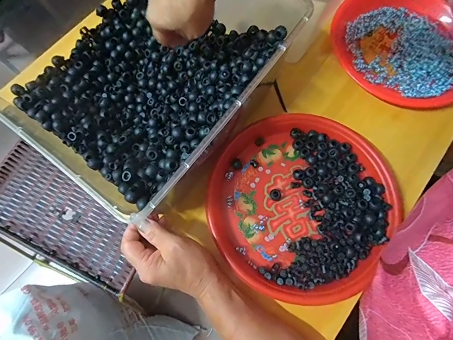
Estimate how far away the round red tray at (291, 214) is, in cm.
36.7
